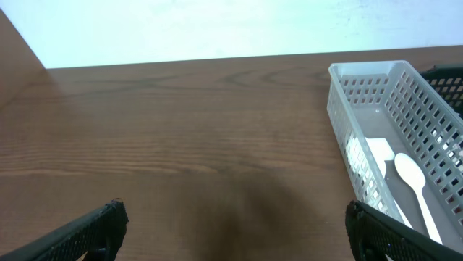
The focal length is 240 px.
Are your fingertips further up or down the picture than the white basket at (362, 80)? Down
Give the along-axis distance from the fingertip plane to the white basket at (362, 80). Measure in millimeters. 324 millimeters
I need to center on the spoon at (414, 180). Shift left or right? Right
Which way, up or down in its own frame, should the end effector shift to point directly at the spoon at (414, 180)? Down
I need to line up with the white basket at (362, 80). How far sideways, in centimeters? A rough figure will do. 22 centimeters right
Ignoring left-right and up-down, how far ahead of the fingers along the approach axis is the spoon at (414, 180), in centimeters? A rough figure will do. 19 centimeters
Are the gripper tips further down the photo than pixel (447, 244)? No
